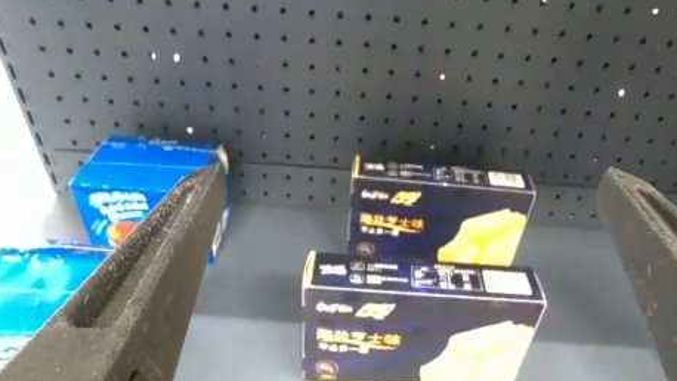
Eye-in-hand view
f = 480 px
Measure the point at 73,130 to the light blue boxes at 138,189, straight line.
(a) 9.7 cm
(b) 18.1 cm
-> b
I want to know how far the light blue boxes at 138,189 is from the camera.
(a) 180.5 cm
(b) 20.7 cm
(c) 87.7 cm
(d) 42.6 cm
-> d
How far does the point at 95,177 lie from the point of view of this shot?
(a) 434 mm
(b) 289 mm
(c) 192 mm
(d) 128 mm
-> a
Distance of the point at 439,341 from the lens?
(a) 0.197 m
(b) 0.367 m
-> b
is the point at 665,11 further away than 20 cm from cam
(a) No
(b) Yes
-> b
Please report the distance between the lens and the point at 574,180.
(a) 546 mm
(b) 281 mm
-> a
